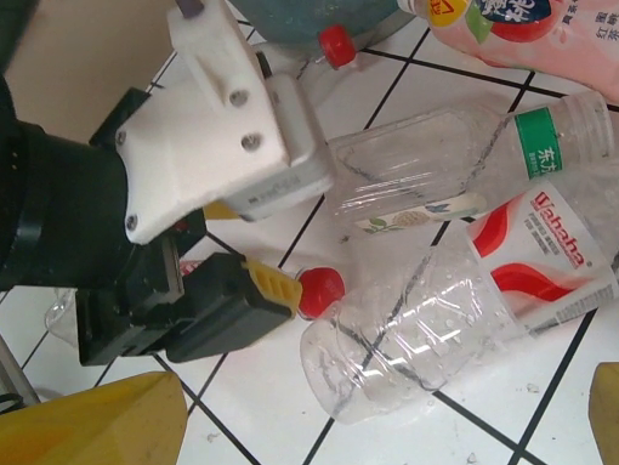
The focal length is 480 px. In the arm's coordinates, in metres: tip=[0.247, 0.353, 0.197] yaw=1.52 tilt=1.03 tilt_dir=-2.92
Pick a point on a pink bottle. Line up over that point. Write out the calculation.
Pink bottle: at (569, 5)
Going straight down, the gripper lands at: (538, 444)
Error right in the image ≈ 0.065 m
Error up in the image ≈ 0.213 m
Image right, in the arm's axes = (cos(yaw), sin(yaw)) = (cos(1.52), sin(1.52)) = (0.051, 0.999)
Image up, in the arm's axes = (-sin(yaw), cos(yaw)) = (-0.999, 0.051)
Move = error right × image right + error up × image up = 0.065 × (0.051, 0.999) + 0.213 × (-0.999, 0.051) = (-0.209, 0.076) m
Target = tip + move = (0.247, 0.353) + (-0.209, 0.076) = (0.038, 0.429) m
Distance to move = √((-0.209)² + 0.076²) = 0.222 m
Lined up to begin with (within 0.02 m)? 0.222 ≥ 0.02, so no
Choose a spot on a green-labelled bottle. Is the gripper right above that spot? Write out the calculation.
Green-labelled bottle: at (472, 164)
Going straight down, the gripper lands at: (538, 444)
Error right in the image ≈ -0.009 m
Error up in the image ≈ 0.156 m
Image right, in the arm's axes = (cos(yaw), sin(yaw)) = (cos(1.52), sin(1.52)) = (0.051, 0.999)
Image up, in the arm's axes = (-sin(yaw), cos(yaw)) = (-0.999, 0.051)
Move = error right × image right + error up × image up = -0.009 × (0.051, 0.999) + 0.156 × (-0.999, 0.051) = (-0.156, -0.001) m
Target = tip + move = (0.247, 0.353) + (-0.156, -0.001) = (0.091, 0.352) m
Distance to move = √((-0.156)² + (-0.001)²) = 0.156 m
Lined up (within 0.02 m)? 0.156 ≥ 0.02, so no
